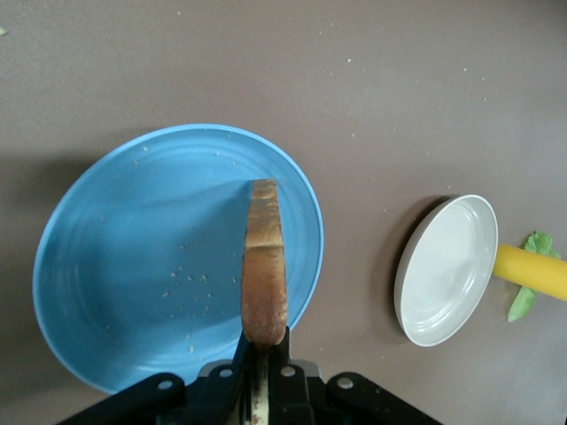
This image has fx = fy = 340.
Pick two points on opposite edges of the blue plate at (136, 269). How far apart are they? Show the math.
Physical span ≈ 18.9 cm
Opposite edges: (39, 326), (308, 182)
Span in pixels = √((308 - 39)² + (326 - 182)²) = 305 px
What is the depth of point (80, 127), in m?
0.20
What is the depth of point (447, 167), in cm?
41.3
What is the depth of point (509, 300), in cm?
61.9
